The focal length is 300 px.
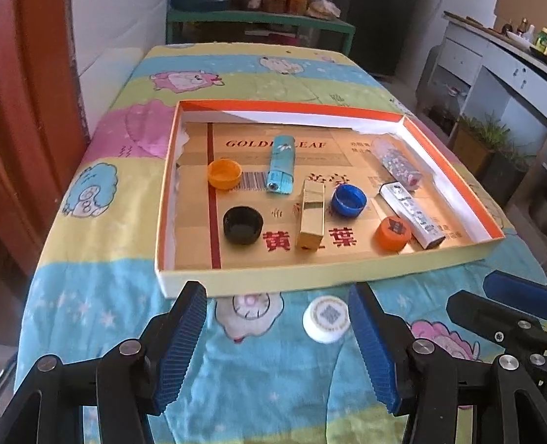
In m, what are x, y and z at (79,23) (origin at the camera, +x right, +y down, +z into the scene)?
(-0.214, -0.213, 0.226)

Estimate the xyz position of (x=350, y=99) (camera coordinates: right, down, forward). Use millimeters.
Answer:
(127, -203, 465)

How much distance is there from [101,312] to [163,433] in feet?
0.290

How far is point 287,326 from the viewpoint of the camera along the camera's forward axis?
0.189 metres

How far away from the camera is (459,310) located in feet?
0.438

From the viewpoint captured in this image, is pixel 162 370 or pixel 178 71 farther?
pixel 178 71

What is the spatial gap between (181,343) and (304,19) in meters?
1.333

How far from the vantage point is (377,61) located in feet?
7.067

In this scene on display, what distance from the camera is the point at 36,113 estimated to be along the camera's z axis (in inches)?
7.62

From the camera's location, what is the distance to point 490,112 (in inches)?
49.51

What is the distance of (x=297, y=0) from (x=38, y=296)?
4.546 feet

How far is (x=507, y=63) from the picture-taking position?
0.900 metres

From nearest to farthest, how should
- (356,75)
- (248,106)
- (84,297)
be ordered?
(84,297)
(248,106)
(356,75)

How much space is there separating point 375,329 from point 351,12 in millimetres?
2393

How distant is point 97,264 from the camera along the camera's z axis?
195mm

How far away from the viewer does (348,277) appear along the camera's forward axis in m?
0.205

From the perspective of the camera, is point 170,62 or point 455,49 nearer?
point 170,62

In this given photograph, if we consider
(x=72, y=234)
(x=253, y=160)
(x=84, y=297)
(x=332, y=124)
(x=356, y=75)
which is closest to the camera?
(x=84, y=297)

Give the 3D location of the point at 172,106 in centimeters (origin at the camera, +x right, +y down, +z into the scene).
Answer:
(-13.6, -15.4, 36.9)

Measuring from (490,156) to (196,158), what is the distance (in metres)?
1.419

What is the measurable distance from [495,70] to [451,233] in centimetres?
132.2

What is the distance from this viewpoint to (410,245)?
9.86 inches

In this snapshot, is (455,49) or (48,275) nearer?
(48,275)
